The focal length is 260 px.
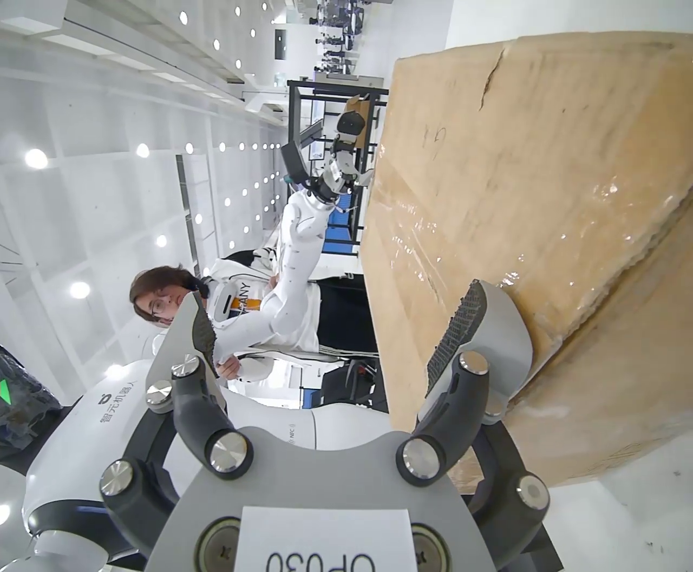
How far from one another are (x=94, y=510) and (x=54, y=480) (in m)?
0.07

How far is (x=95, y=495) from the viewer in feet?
0.99

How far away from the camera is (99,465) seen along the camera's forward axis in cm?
32.2

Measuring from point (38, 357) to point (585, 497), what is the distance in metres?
4.72

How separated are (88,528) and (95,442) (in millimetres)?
109

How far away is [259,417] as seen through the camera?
45.2 cm

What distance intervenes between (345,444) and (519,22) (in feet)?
2.09

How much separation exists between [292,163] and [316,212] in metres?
0.14

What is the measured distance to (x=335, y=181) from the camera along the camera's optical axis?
506 millimetres

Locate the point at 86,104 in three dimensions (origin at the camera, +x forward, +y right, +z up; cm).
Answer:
(315.0, -312.5, 225.1)

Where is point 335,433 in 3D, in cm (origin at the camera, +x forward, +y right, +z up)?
(44.1, 1.0, -26.7)

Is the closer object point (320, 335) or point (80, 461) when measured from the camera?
point (80, 461)

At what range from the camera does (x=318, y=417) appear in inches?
18.57

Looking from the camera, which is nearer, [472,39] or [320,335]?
[472,39]

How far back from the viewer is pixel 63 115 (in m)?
2.89

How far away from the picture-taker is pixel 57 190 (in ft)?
9.80

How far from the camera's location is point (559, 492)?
0.20 m

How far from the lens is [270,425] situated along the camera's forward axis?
0.44 m

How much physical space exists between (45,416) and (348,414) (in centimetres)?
52.1

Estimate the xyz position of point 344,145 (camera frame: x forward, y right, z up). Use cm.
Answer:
(49.6, 2.7, 25.4)
